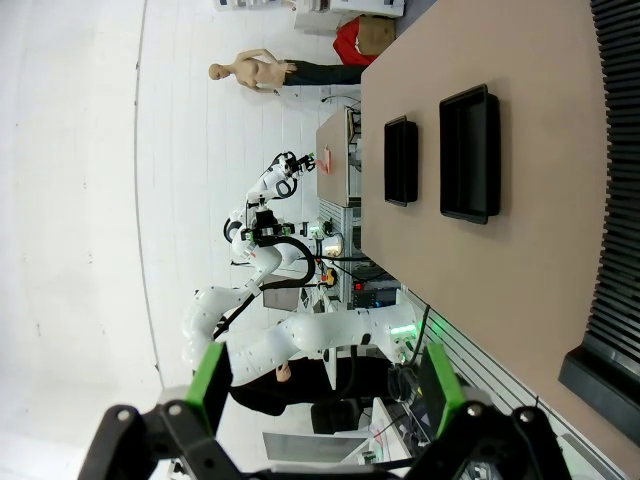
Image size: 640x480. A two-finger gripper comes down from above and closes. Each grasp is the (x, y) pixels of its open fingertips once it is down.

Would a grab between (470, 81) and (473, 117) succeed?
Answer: Yes

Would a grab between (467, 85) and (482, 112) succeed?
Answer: No

